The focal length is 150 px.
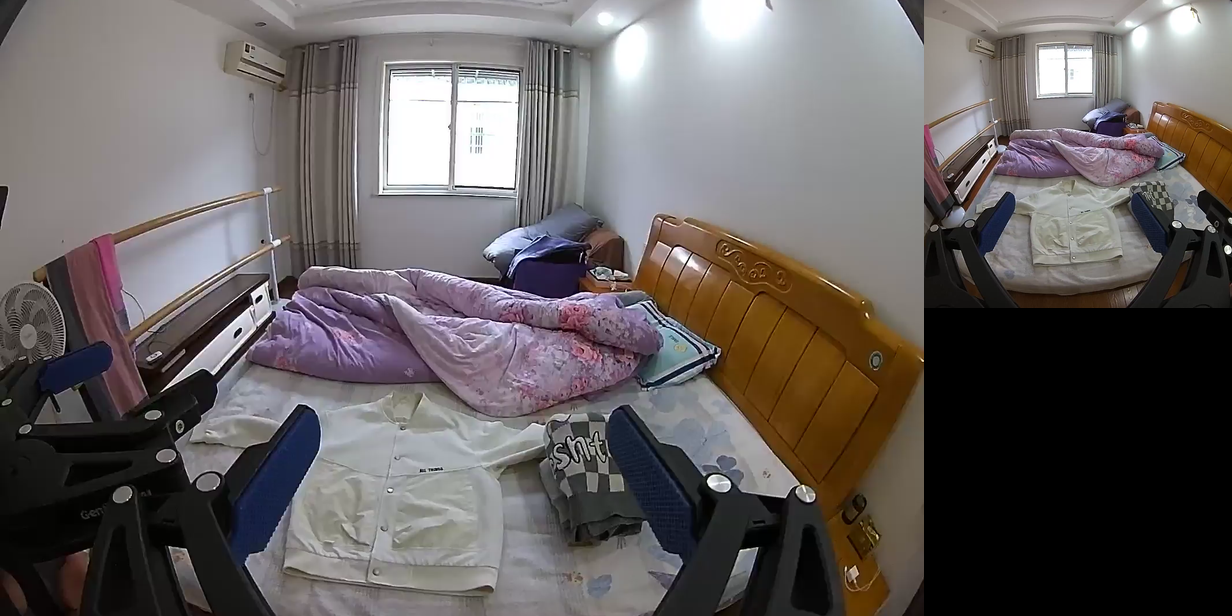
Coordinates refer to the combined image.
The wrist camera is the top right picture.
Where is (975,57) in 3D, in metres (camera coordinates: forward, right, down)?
(1.834, -1.997, -1.897)

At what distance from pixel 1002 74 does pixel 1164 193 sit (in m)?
3.642

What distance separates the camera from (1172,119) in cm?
152.7

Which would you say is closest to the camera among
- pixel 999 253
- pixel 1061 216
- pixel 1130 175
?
pixel 999 253

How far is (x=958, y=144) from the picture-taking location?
1718 mm

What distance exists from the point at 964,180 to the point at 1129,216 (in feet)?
6.244

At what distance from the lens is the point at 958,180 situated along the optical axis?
4.461 ft

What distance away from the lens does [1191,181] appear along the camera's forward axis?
1.075 meters

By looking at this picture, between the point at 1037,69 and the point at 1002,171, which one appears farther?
the point at 1037,69

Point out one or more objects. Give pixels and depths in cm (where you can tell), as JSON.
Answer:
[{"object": "rumpled purple quilt", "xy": [1073, 154], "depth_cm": 130.3}, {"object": "white jacket", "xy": [1071, 225], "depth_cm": 81.1}, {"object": "cabinet", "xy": [974, 166], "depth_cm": 172.1}, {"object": "bed", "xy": [1049, 277]}]

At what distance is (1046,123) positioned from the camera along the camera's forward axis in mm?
3449

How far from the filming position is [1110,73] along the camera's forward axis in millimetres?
3019

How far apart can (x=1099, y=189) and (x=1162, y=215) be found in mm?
1072

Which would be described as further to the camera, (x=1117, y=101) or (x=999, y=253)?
(x=1117, y=101)

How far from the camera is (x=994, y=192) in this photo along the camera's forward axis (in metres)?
0.989

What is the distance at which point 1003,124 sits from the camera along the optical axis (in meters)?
3.246

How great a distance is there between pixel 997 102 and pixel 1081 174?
116.23 inches

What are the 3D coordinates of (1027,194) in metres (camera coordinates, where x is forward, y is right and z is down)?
(1.030, -0.379, 0.311)
